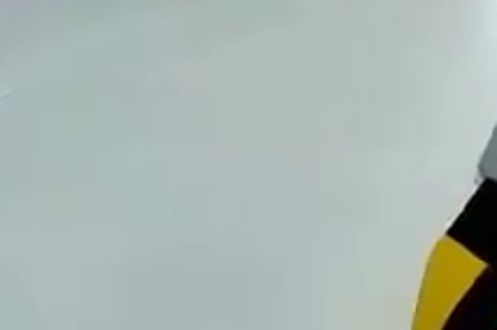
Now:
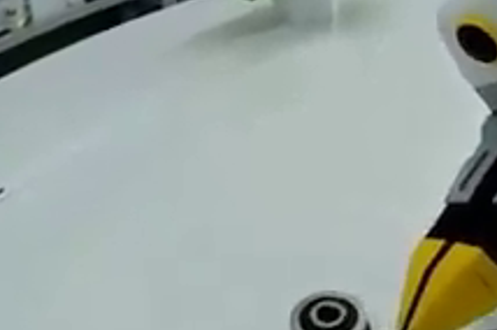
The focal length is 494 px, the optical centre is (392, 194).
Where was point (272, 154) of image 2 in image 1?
[240, 98]
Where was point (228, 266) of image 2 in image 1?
[176, 290]
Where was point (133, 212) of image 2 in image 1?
[42, 197]
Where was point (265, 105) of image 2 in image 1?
[229, 33]
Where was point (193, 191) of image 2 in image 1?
[126, 159]
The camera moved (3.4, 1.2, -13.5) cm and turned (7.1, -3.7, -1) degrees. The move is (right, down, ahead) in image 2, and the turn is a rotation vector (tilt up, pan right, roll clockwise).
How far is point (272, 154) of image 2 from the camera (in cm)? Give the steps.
Same point in image 1: (240, 98)
Lens distortion: too large to triangulate
Depth ≈ 44.7 cm
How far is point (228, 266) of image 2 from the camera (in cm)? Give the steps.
Same point in image 1: (176, 290)
Lens distortion: too large to triangulate
Depth ≈ 31.8 cm
